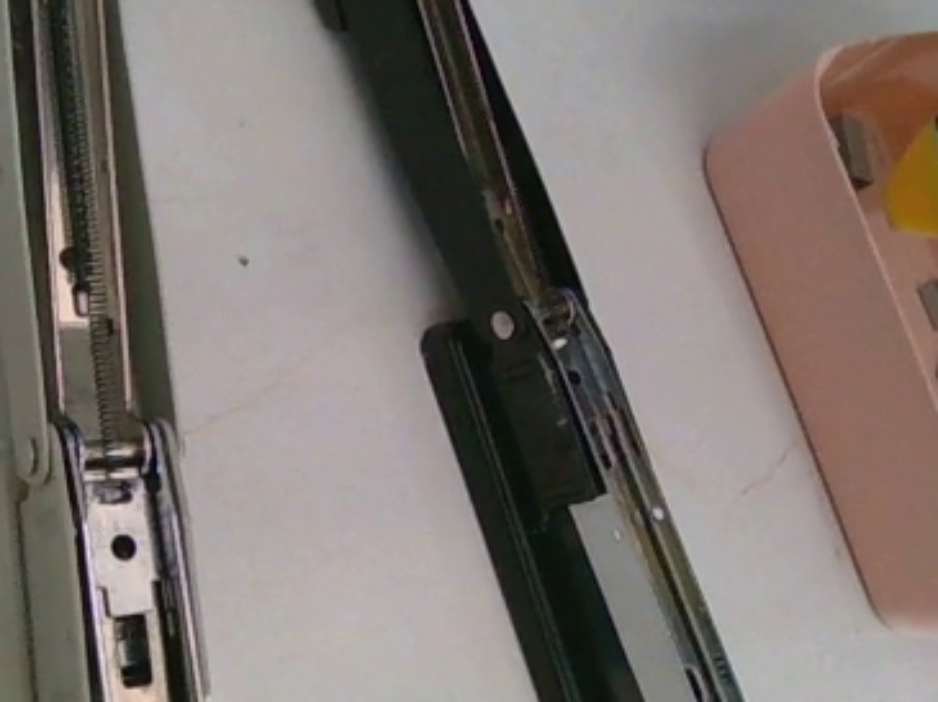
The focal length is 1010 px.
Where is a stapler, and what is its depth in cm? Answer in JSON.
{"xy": [615, 631], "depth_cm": 21.7}
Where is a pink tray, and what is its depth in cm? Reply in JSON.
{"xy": [821, 271], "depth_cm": 28.3}
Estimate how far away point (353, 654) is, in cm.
20.2
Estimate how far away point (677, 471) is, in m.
0.27
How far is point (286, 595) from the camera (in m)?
0.20
